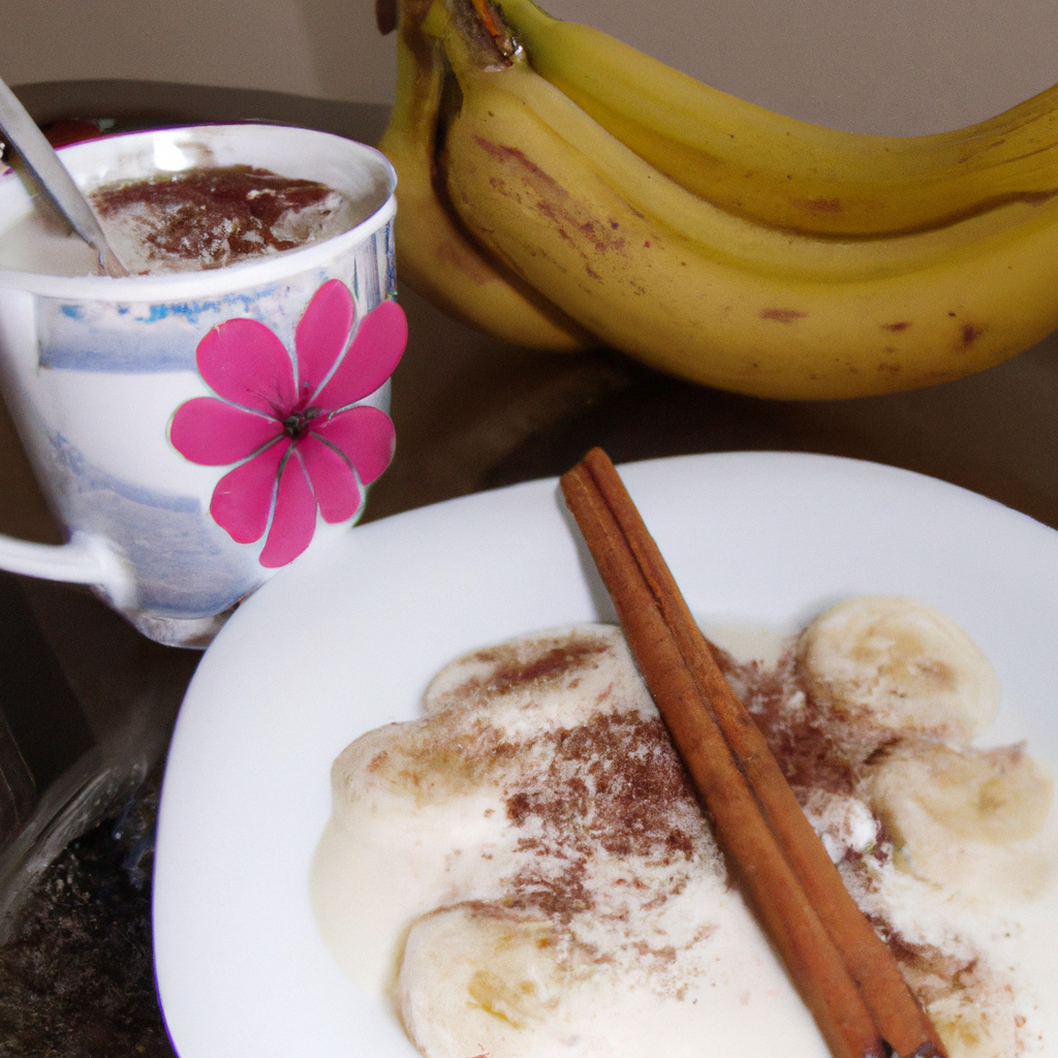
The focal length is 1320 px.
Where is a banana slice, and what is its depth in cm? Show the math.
Location: (899, 667)
Edges: (802, 633), (997, 704)
Apparent span = sqrt((997 - 802)**2 + (704 - 633)**2) = 208 px
Actual span ~ 3.1 cm
Distance = focal length * actual span / apparent span = 1320 * 3.1 / 208 = 19.7 cm
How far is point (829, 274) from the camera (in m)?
0.240
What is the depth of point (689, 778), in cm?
19.2
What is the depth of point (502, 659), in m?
0.204
